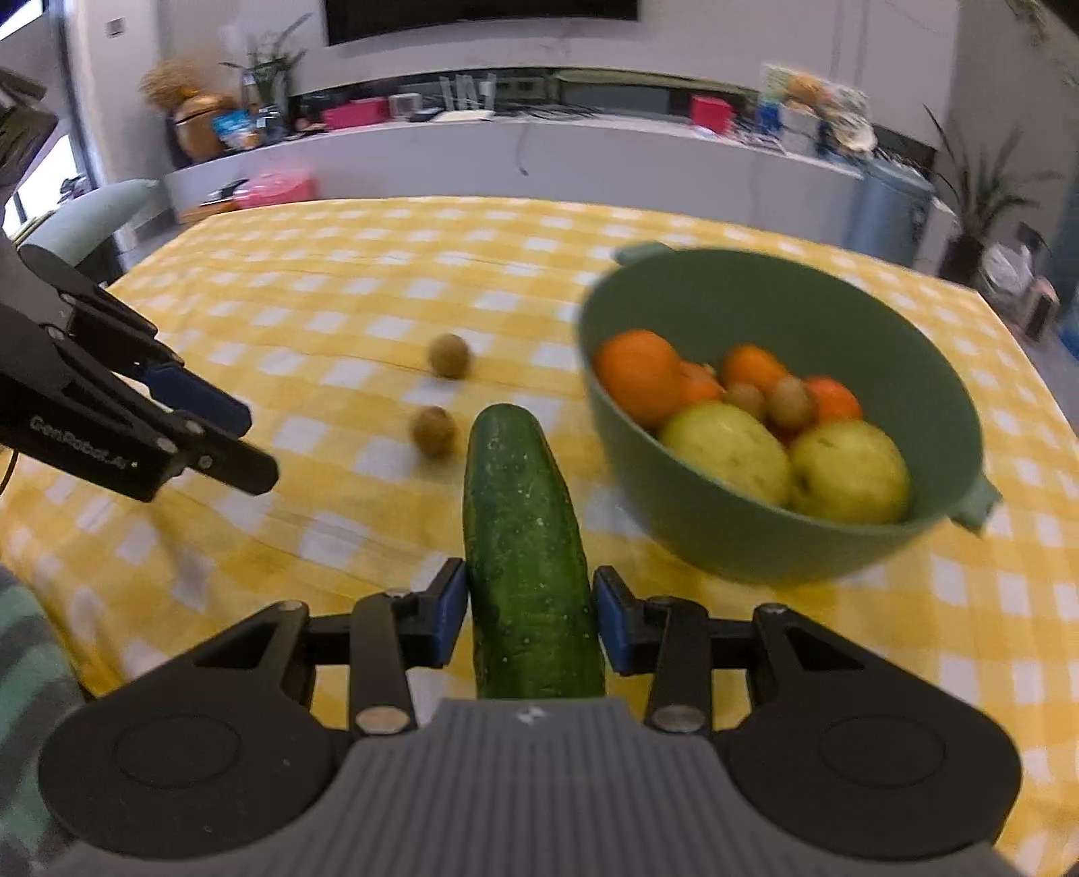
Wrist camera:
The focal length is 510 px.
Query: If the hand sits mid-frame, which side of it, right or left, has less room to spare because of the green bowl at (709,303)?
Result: right
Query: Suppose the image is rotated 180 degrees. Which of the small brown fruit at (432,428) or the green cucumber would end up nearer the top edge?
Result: the green cucumber
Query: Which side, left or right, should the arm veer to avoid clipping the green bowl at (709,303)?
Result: left
